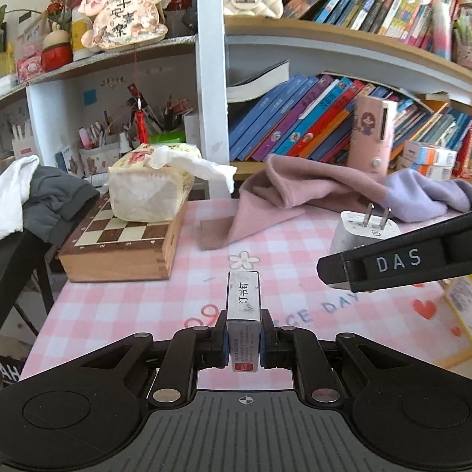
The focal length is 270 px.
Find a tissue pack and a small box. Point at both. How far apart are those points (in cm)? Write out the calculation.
Tissue pack: at (149, 192), depth ≈ 30.1 cm
Small box: at (243, 309), depth ≈ 11.2 cm
Difference in the image plane ≈ 14.8 cm
Depth difference = 30.1 − 11.2 = 18.9 cm
Total distance = √(difference in the image plane² + depth difference²) = √(14.8² + 18.9²) = 24.0 cm
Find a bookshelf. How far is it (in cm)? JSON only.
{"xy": [319, 109], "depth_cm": 48.0}
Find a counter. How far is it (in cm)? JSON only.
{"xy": [130, 305], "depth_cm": 28.2}
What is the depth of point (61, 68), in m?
0.357
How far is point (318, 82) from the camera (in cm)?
45.1
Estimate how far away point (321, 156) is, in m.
0.539
